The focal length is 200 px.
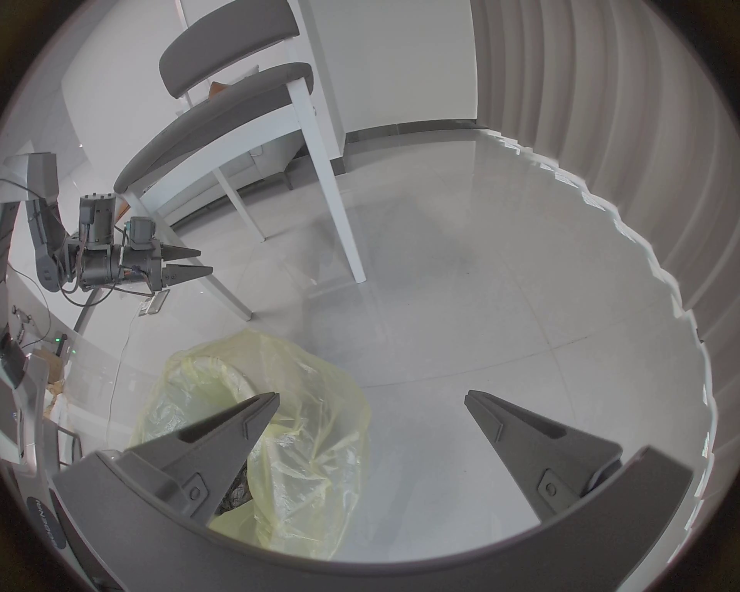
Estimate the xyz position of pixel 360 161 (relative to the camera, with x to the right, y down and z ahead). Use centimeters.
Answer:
(-5.7, -80.9, 106.3)

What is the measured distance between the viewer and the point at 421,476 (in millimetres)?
245

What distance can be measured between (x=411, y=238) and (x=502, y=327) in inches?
13.35

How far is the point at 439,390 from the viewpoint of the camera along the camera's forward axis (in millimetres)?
321

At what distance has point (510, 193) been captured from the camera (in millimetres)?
630

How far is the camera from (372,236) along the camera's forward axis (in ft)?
1.962

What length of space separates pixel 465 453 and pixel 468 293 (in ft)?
1.037

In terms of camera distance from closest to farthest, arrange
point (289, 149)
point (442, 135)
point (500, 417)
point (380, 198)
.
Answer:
point (500, 417)
point (380, 198)
point (289, 149)
point (442, 135)

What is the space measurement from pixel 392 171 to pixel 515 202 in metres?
0.583

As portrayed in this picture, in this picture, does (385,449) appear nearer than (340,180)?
Yes

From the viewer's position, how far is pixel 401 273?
19.37 inches

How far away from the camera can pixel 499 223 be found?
539mm

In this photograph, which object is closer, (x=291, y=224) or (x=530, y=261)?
(x=530, y=261)

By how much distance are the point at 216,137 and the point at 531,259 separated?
0.705 meters

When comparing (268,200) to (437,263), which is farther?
(268,200)

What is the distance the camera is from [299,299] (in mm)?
507

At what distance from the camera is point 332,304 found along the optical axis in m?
0.476

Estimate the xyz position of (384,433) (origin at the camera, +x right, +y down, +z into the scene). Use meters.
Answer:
(0.024, 0.229, 0.298)

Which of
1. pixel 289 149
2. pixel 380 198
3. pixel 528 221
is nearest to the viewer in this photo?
pixel 528 221

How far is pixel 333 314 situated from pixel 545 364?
45.8 centimetres

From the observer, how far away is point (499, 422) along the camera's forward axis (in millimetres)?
63

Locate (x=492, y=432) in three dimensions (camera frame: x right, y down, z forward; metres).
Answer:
(0.052, 0.058, 0.067)

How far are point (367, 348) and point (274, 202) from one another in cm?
95.5
